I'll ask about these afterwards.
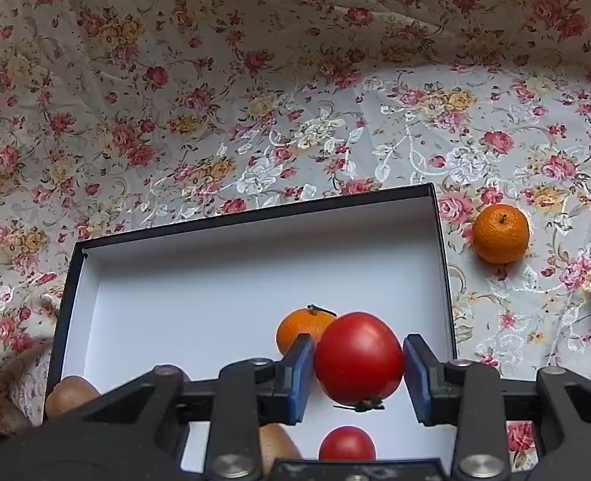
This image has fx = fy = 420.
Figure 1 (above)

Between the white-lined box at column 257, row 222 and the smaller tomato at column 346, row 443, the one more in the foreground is the smaller tomato.
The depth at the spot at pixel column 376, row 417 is 25 cm.
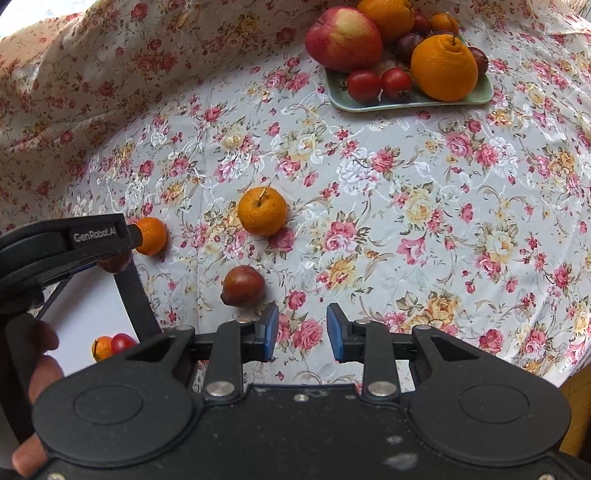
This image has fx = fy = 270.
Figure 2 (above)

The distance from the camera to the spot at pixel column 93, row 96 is 27 cm.
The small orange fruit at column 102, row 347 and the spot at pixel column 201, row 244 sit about 18 cm from each other.
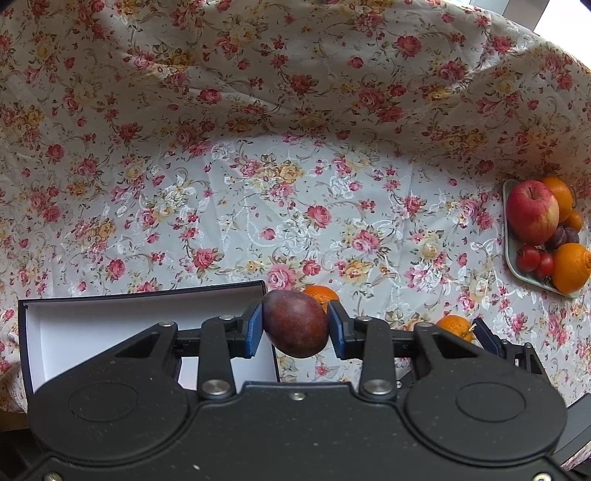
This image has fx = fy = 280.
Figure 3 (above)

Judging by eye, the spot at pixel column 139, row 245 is 28 cm from the camera.
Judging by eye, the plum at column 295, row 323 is 12 cm from the camera.
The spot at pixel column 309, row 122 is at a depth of 32 cm.
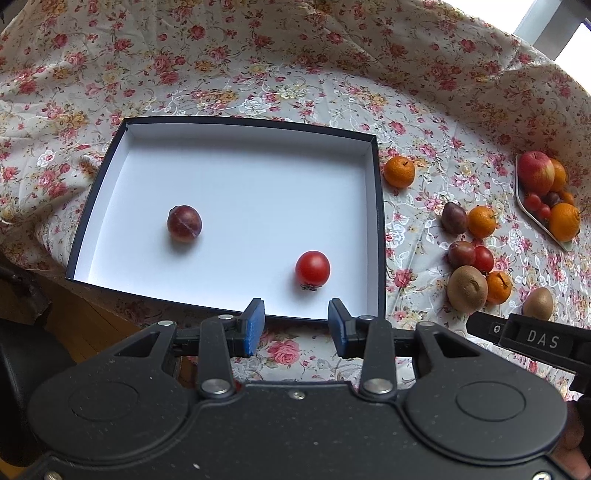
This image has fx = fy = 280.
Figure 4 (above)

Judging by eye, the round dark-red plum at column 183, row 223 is 26 cm from the camera.
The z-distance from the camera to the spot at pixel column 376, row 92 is 40 cm.
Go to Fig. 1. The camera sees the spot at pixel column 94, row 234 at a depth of 44 cm.
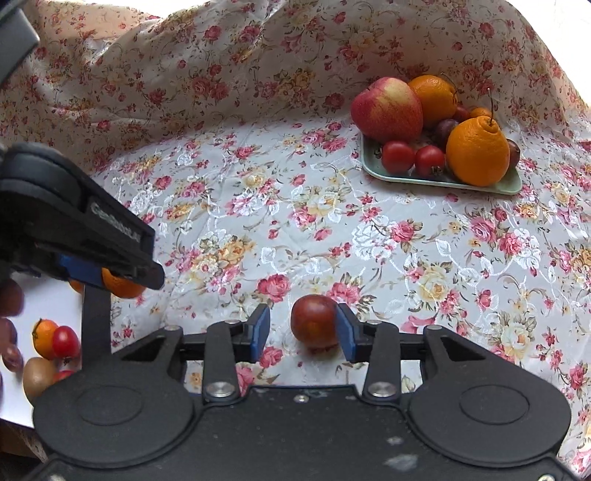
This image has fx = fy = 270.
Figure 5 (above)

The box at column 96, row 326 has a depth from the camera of 18 cm.
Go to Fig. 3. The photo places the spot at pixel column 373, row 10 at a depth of 20 cm.
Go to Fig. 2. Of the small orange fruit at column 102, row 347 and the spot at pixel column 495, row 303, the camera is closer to the spot at pixel column 495, row 303.
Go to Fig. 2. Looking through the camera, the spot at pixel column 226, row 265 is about 26 cm away.
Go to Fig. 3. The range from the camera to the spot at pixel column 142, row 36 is 20 cm.
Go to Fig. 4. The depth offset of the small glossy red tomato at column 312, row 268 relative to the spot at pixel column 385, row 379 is 20 cm.
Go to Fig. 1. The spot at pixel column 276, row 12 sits 40 cm from the camera.
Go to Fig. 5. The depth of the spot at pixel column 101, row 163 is 37 cm.
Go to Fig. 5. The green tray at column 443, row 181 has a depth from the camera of 25 cm.
